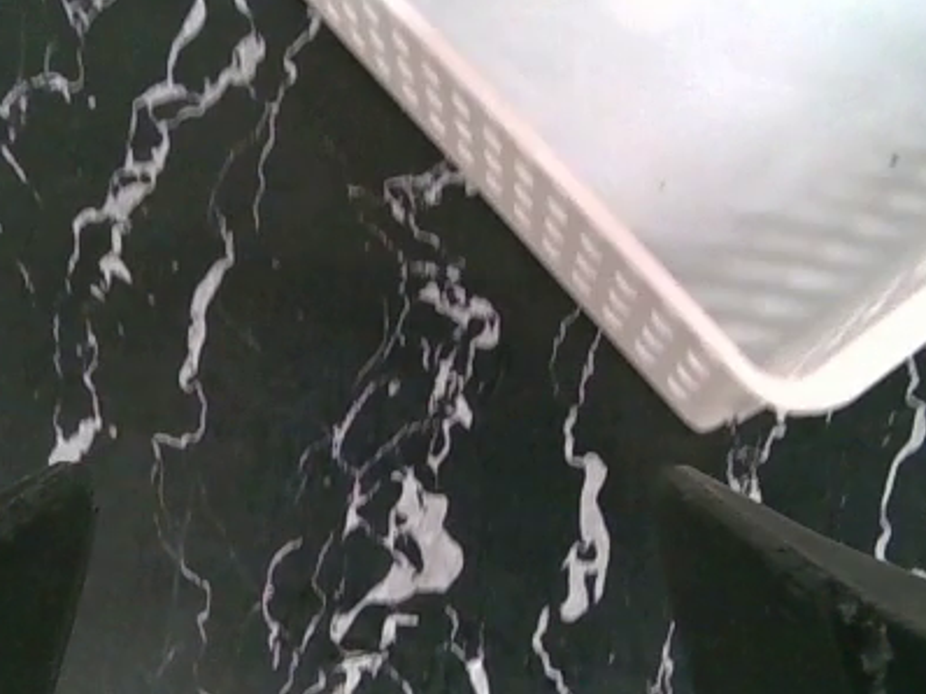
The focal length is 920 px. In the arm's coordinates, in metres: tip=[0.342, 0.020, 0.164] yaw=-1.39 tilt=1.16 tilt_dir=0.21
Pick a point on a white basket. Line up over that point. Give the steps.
White basket: at (782, 71)
Spot straight below the gripper: (406, 564)
Offset right in the picture: about 0.134 m
Offset up in the picture: about 0.169 m
Picture right, in the arm's axes = (cos(yaw), sin(yaw)) = (cos(-1.39), sin(-1.39)) = (0.180, -0.984)
Picture up, in the arm's axes = (-sin(yaw), cos(yaw)) = (0.984, 0.180)
Move = offset right * picture right + offset up * picture up = 0.134 * (0.180, -0.984) + 0.169 * (0.984, 0.180) = (0.190, -0.101) m
New position = tip + move = (0.342, 0.020) + (0.190, -0.101) = (0.532, -0.081) m
Distance to move = sqrt(0.190^2 + (-0.101)^2) = 0.215 m
Lined up already (within 0.02 m)? 0.215 >= 0.02, so no
